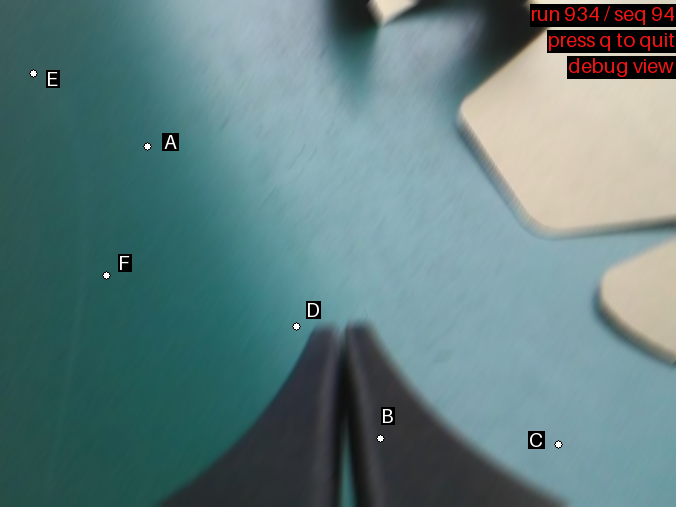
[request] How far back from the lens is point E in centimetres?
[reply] Around 51.3 cm.
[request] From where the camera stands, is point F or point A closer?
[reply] Point F.
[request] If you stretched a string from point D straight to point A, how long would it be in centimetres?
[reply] Around 21.4 cm.
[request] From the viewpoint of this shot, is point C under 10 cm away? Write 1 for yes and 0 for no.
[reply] 0
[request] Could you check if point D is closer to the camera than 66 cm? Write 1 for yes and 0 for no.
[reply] 1
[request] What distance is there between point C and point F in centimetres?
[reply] Around 29.7 cm.
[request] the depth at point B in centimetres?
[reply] Around 7.3 cm.
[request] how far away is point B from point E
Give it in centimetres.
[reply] Around 56.2 cm.
